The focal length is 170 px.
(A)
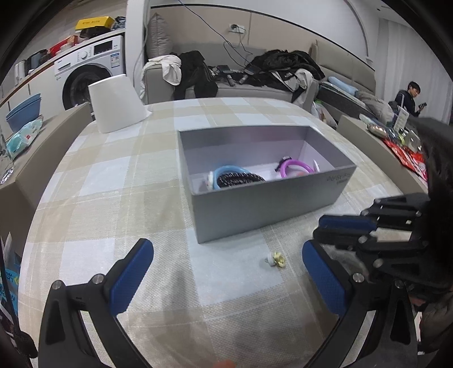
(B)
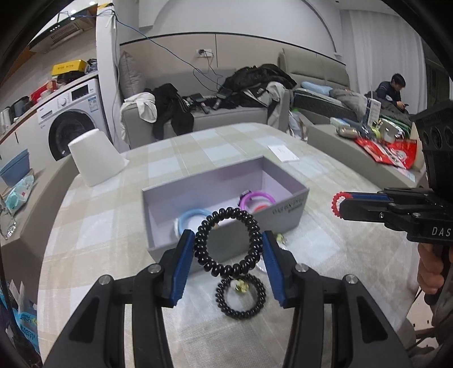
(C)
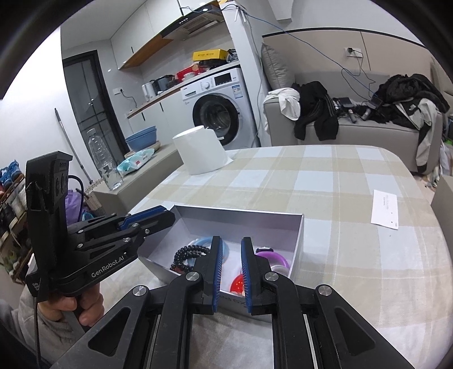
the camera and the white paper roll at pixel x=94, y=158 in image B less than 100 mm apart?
No.
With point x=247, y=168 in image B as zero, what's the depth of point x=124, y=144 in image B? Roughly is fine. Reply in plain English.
Seen from the camera, point x=124, y=144 in image B lies further off than point x=247, y=168 in image B by about 876 mm.
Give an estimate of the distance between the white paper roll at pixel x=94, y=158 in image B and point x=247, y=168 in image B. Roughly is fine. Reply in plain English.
The vector from the white paper roll at pixel x=94, y=158 in image B to point x=247, y=168 in image B has a length of 341 mm.
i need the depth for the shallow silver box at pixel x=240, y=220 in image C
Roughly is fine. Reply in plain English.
The camera sees the shallow silver box at pixel x=240, y=220 in image C at a depth of 206 mm.
